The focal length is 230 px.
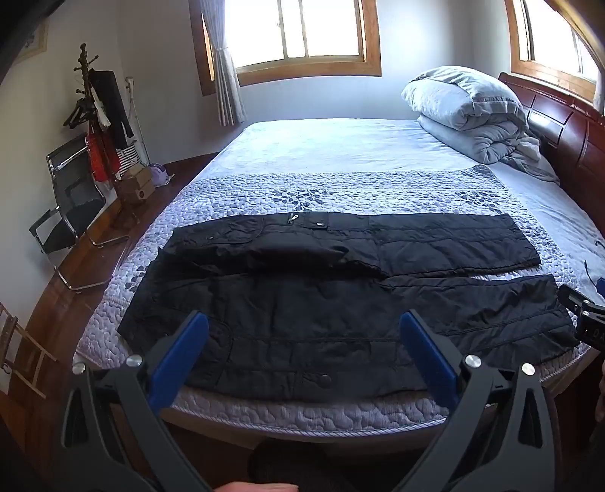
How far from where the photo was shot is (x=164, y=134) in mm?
2005

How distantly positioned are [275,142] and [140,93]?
2.02 m

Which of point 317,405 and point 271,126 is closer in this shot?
point 317,405

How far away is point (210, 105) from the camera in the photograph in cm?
185.5

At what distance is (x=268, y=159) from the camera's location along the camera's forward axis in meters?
0.99

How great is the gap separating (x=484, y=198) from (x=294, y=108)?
1853mm

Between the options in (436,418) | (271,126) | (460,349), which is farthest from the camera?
(271,126)

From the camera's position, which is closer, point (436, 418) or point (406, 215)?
point (436, 418)

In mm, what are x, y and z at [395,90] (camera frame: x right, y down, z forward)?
(858, -1491, 1683)

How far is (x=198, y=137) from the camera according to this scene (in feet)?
6.82

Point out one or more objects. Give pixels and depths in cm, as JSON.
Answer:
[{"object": "black quilted pants", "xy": [340, 295], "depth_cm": 37.7}, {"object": "purple patterned bed cover", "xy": [340, 189], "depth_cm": 71.0}]

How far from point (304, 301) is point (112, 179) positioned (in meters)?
2.15

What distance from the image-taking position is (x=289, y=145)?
111.9 cm

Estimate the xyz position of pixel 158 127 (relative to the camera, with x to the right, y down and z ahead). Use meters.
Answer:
(-1.612, -1.348, 1.937)

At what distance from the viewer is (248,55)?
5.282ft

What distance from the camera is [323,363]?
29.9 cm

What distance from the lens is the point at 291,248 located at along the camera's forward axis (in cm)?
41.8

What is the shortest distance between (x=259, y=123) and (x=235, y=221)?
1.24 metres
